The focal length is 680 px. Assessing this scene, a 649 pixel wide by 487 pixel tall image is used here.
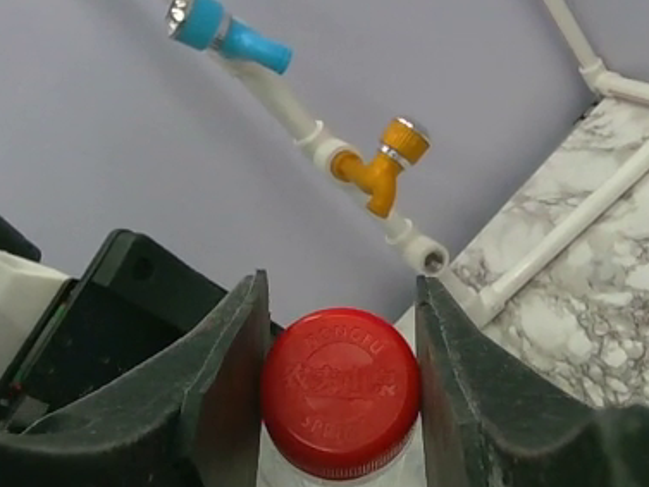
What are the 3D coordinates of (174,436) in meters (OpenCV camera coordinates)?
(-0.017, 0.022, 0.079)

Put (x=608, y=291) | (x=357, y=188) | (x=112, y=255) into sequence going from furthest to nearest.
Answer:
(x=608, y=291) > (x=357, y=188) > (x=112, y=255)

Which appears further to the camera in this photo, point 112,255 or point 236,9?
point 236,9

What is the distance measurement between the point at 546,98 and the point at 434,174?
20.6cm

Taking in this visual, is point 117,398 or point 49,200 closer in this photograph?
point 117,398

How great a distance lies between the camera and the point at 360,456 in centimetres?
12.4

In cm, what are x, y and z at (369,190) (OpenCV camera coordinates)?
(3.8, -4.5, 55.8)

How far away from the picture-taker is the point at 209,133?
0.765 m

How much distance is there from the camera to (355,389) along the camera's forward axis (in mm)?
130

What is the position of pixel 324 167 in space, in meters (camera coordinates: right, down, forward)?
(0.001, -0.070, 0.618)

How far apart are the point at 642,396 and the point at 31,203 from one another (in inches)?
24.83

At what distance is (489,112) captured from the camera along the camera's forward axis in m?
0.902

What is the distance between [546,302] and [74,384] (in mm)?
621

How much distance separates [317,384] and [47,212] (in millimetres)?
663

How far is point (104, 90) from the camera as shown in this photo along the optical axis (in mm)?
710

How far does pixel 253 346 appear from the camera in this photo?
0.121 m

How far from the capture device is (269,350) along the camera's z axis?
0.449 feet

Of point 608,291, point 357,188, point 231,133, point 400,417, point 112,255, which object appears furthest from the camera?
point 231,133

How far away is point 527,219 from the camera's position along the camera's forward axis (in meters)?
0.861

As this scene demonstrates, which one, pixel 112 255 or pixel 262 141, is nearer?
pixel 112 255

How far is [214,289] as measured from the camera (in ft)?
0.789

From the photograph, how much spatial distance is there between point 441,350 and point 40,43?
0.684m

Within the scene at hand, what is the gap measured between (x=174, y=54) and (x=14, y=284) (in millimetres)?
555
